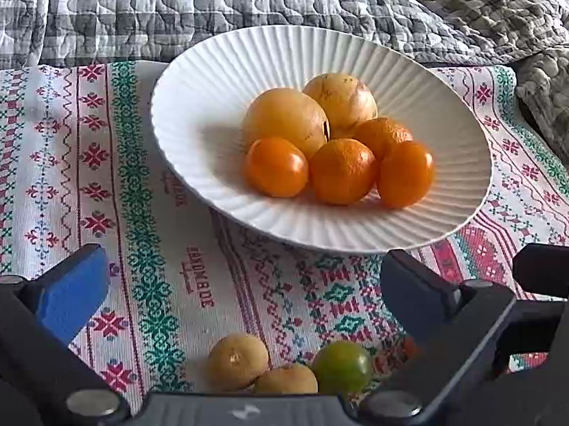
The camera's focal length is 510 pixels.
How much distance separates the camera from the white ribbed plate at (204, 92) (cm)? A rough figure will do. From the lens, the white ribbed plate at (204, 92) is about 33 centimetres away.
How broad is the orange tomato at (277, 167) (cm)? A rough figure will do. The orange tomato at (277, 167) has a width of 3 centimetres.
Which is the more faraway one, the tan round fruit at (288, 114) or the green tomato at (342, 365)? Between the tan round fruit at (288, 114) and the green tomato at (342, 365), the more distant from the lens is the tan round fruit.
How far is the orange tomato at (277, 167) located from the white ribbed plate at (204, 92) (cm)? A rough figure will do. Measured point to point, the orange tomato at (277, 167) and the white ribbed plate at (204, 92) are 8 centimetres apart.
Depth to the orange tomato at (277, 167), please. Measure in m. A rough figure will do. Measured from the camera, the orange tomato at (277, 167) is 0.27 metres away.
